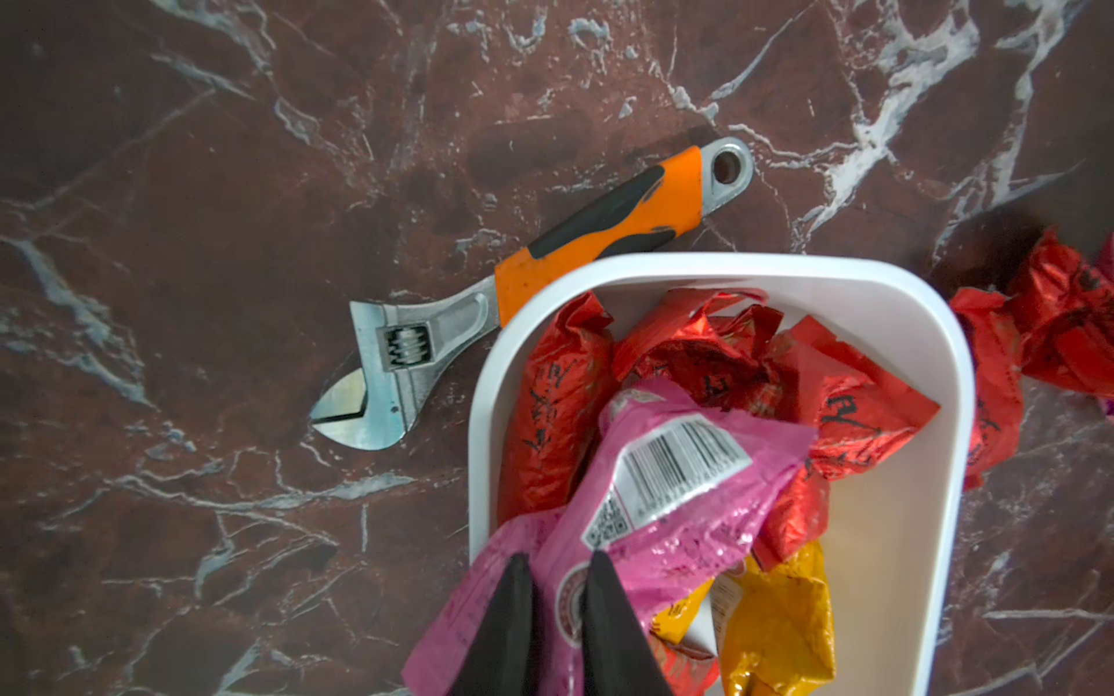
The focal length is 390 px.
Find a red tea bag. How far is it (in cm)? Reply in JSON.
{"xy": [980, 308], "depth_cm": 18.3}
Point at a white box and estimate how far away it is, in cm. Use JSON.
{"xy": [891, 530], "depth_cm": 14.9}
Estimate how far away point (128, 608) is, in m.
0.17
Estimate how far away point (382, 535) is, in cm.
17.6
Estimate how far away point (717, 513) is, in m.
0.09
